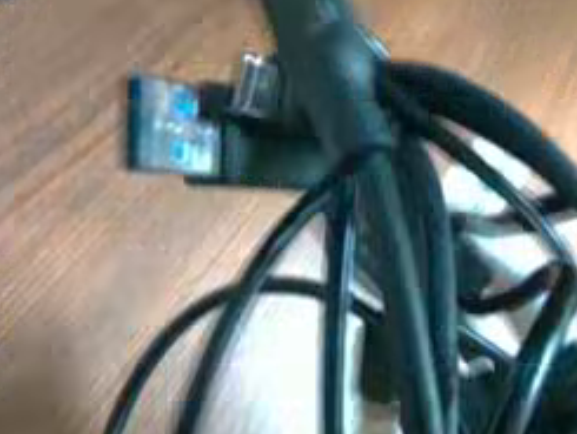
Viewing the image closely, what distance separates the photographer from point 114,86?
15.23 inches

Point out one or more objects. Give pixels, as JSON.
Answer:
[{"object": "bluish plug", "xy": [175, 128]}]

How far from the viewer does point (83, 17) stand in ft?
1.298

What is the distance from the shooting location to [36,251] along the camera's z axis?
0.339 metres

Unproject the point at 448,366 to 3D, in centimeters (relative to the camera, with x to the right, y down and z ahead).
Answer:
(1.9, 1.8, 9.1)

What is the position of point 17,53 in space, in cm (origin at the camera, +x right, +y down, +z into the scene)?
(-11.5, -7.2, 37.2)

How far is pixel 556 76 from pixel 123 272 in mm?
370

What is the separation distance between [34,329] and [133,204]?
70 mm

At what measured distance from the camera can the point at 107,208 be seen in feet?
1.180

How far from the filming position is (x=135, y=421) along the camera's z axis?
1.070ft

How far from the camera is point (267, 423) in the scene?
349mm

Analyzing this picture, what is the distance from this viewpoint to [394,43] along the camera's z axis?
1.613ft

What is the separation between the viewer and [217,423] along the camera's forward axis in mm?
340
